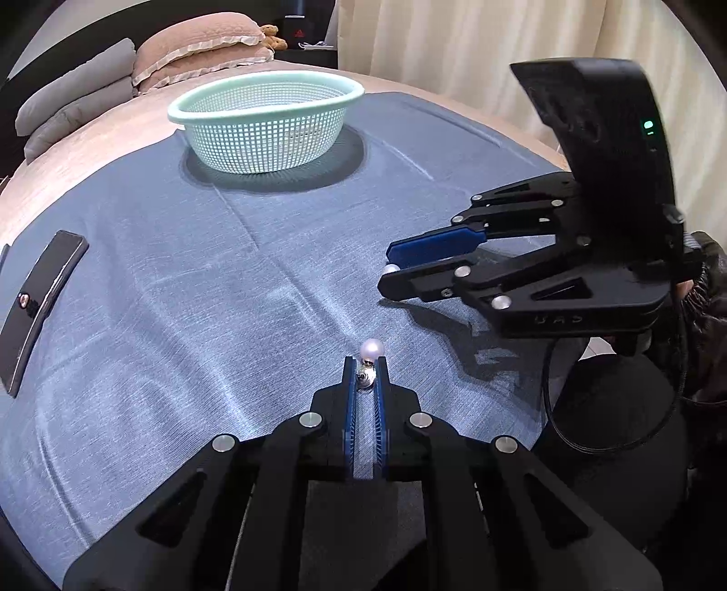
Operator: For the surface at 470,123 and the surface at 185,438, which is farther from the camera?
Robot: the surface at 470,123
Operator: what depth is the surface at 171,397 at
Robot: 4.3 in
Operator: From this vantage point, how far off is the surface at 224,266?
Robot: 6.6 in
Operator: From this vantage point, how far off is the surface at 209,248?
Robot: 6.9 in
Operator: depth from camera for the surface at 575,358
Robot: 6.4 in
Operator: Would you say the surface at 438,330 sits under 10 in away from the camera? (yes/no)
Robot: yes
